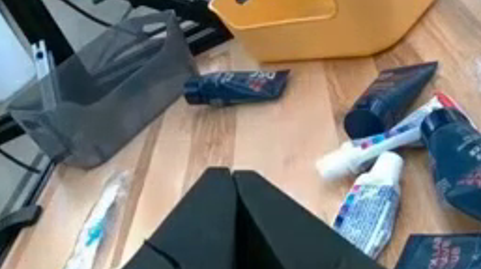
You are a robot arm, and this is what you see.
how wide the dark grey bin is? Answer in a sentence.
I'd estimate 20.0 centimetres.
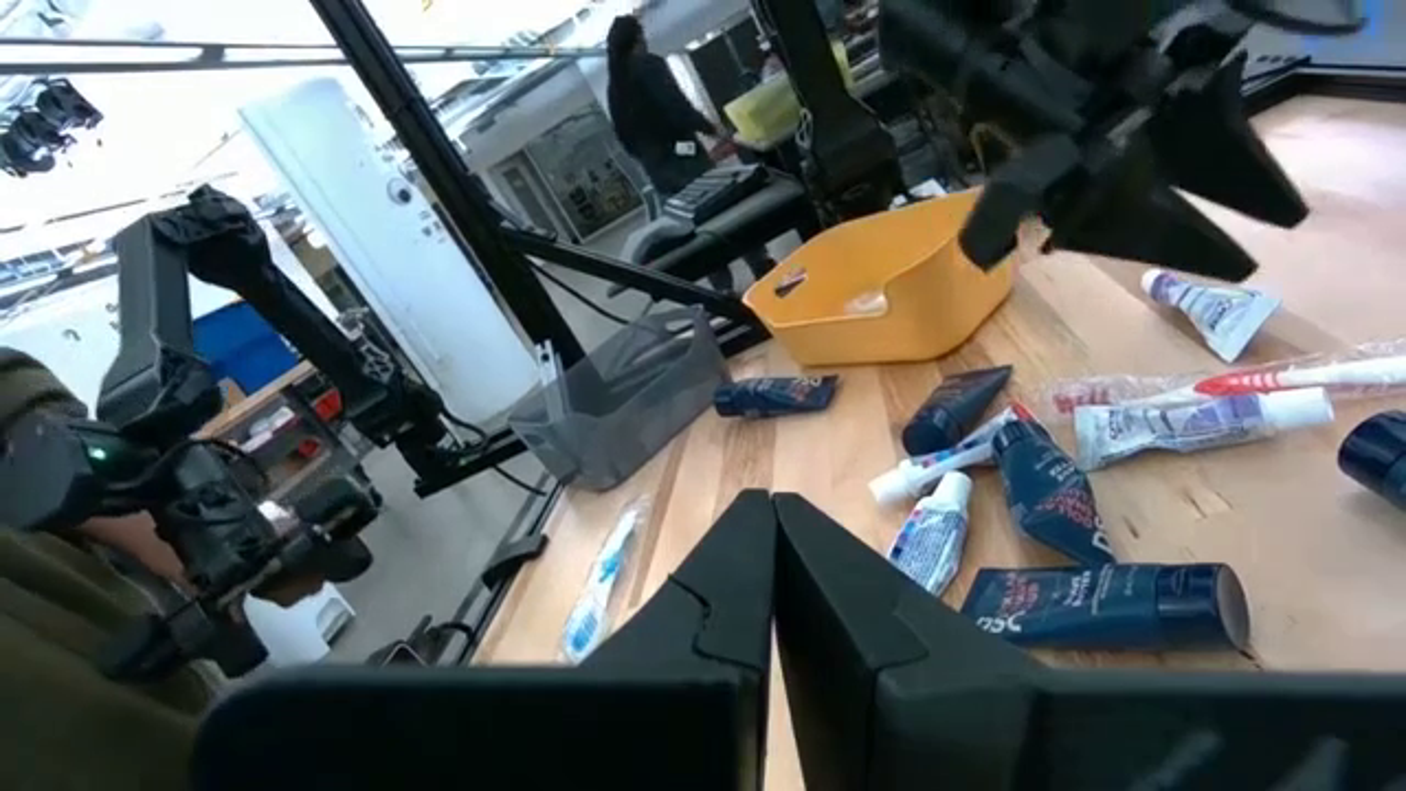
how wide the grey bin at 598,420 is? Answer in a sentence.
I'd estimate 20.0 centimetres.
